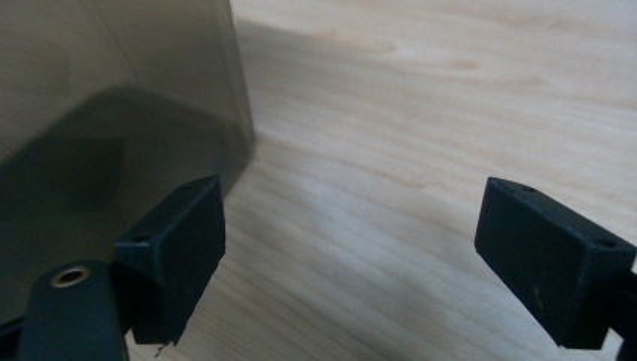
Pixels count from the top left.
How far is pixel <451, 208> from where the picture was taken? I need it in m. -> Roughly 0.139 metres from the viewpoint.
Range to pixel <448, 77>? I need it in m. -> It's 0.186 metres away.
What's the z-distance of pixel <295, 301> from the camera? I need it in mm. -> I'd say 122 millimetres.
